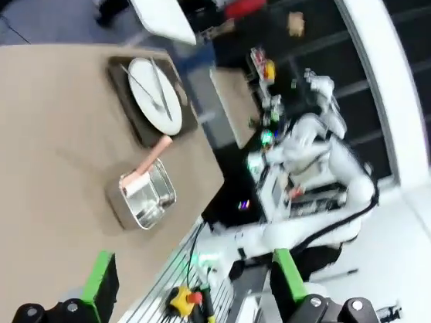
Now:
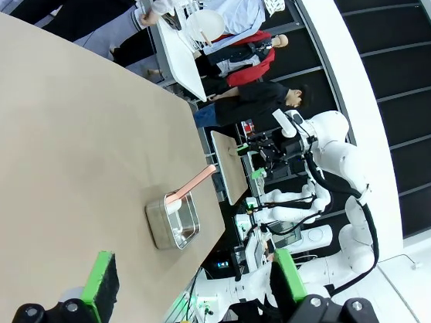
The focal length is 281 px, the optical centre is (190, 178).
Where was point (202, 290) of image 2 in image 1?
[204, 247]
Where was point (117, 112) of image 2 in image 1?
[63, 97]
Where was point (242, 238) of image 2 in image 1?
[256, 180]
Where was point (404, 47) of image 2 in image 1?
out of view
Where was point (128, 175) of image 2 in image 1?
[82, 162]
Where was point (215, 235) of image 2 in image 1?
[209, 192]
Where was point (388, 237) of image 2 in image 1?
[413, 166]
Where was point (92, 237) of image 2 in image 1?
[41, 239]
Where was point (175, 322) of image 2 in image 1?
[174, 287]
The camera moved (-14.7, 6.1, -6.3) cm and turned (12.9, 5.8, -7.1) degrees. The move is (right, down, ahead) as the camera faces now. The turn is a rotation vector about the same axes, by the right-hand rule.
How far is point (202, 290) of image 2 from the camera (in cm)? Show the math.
Match in image 1: (204, 247)
Lens distortion: too large to triangulate
Depth: about 106.5 cm
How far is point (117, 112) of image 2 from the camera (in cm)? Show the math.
Match in image 1: (63, 97)
Lens distortion: too large to triangulate
Depth: about 60.7 cm
